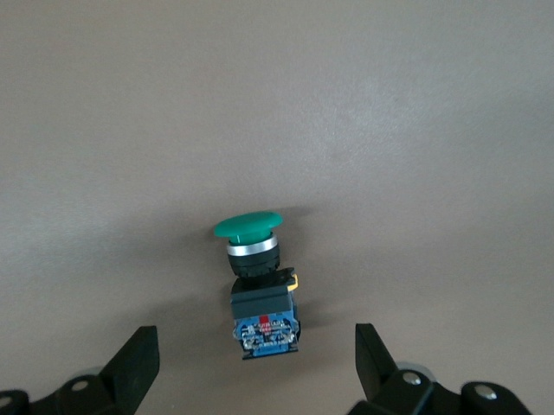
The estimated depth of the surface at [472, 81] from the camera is 19.5 cm.
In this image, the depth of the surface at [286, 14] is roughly 19.4 cm.
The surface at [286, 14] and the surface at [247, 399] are 23.9 cm apart.
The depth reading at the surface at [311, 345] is 21.1 cm.
